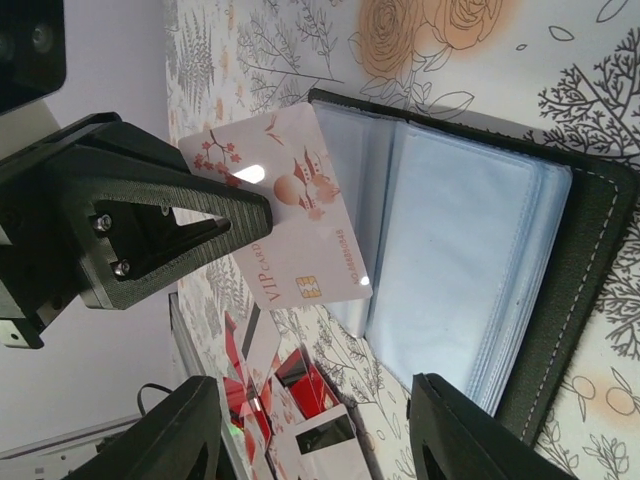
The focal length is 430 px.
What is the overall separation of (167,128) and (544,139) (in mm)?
613

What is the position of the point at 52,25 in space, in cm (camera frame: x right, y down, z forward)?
(-9.4, -7.5, 14.8)

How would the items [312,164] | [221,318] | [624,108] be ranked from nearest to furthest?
[624,108] → [312,164] → [221,318]

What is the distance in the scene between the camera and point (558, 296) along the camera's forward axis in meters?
0.11

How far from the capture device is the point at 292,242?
6.77 inches

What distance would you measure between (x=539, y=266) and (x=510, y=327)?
20mm

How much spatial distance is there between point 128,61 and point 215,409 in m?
0.61

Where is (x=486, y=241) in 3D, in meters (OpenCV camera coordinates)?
(0.049, 0.000, 0.127)

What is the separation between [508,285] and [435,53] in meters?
0.08

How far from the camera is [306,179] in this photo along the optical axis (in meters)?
0.16

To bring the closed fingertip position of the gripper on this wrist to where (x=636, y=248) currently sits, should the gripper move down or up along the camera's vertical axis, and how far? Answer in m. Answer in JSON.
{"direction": "up", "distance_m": 0.033}

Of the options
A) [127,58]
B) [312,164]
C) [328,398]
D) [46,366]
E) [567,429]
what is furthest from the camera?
[46,366]

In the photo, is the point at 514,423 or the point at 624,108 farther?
the point at 514,423

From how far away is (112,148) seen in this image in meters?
0.17

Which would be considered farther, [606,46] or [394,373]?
[394,373]

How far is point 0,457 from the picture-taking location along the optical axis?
73.9cm

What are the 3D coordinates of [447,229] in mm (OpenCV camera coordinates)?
(41, -3, 140)

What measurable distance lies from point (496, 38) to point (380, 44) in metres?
0.06

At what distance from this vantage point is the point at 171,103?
548 mm

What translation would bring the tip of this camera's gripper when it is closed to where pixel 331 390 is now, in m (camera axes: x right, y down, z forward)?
(0.006, 0.051, 0.150)

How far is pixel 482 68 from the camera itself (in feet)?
0.43

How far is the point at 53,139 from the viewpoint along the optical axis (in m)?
0.17

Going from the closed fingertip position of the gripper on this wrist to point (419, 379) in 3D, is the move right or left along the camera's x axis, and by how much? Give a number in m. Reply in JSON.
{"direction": "right", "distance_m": 0.021}

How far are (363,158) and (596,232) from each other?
9.2 cm

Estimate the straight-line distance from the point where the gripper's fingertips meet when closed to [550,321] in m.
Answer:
0.07

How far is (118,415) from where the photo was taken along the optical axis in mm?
840

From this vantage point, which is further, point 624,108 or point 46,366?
point 46,366
